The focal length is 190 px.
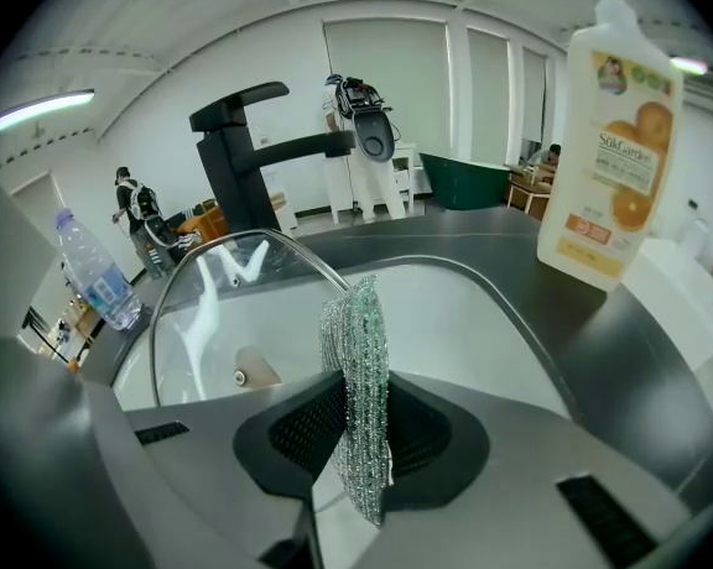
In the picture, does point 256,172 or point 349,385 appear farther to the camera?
point 256,172

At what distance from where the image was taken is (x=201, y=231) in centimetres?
189.6

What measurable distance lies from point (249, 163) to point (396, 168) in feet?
6.978

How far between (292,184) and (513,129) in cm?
336.2

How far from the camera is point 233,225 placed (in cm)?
17.8

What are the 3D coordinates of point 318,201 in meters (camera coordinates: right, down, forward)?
(-0.538, -1.169, 2.463)

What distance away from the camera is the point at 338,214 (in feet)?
7.155

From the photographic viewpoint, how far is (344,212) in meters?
2.193

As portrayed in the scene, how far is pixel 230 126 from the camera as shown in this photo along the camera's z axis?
0.405ft

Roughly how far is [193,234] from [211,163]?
2681 mm

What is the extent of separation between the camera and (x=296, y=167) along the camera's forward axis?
6.971 feet

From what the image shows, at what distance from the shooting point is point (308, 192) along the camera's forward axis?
2366mm

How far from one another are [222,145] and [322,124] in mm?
2472

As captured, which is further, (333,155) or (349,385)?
(333,155)

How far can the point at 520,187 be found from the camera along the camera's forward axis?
1.642 meters

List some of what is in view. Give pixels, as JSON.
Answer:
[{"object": "glittery mesh scrub cloth", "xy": [357, 355]}, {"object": "glass pot lid", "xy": [203, 328]}, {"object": "white sink", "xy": [471, 318]}]

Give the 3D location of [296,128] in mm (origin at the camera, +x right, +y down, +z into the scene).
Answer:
(-746, -1881, 1802)
